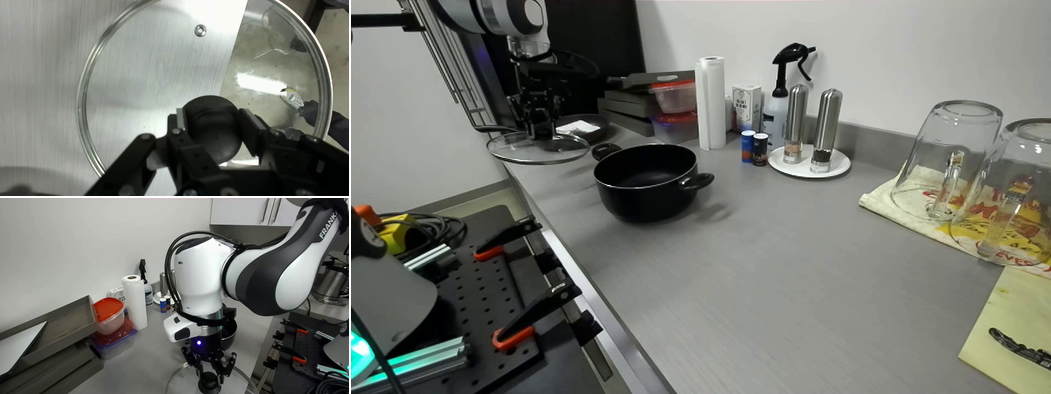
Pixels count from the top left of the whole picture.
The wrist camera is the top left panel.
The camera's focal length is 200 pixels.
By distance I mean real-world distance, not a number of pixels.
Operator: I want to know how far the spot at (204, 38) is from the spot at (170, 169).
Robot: 21.7 centimeters
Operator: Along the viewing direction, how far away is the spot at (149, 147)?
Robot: 10.9 centimeters
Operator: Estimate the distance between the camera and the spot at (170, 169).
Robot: 12.2 centimeters
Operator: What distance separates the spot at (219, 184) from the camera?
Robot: 7.7 centimeters
